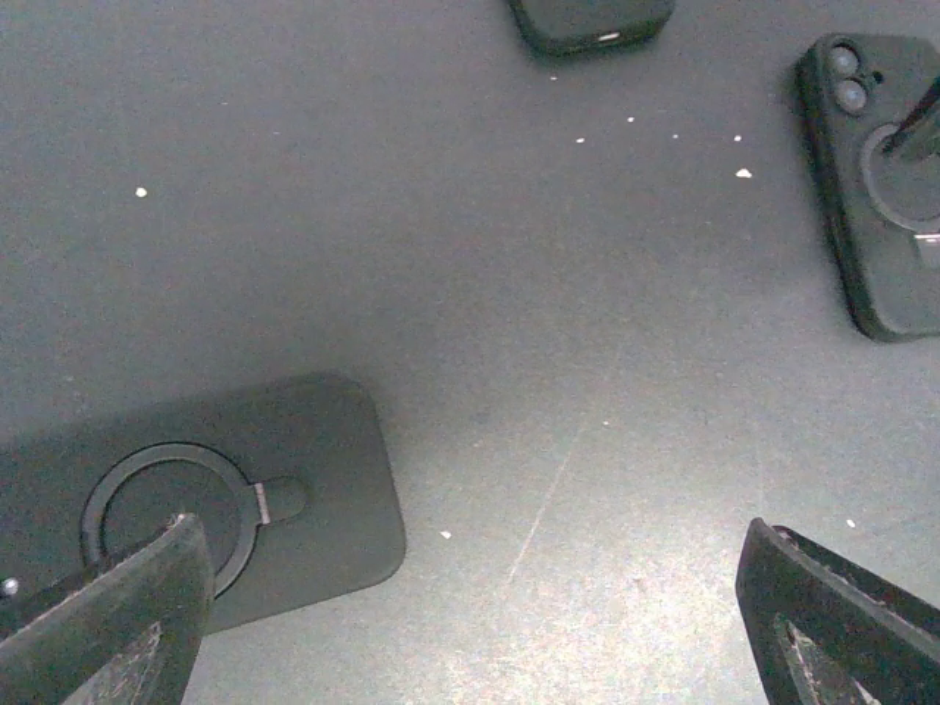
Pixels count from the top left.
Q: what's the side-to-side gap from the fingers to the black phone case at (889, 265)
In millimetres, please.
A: right 185 millimetres
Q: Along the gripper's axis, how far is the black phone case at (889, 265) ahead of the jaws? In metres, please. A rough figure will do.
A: about 0.18 metres
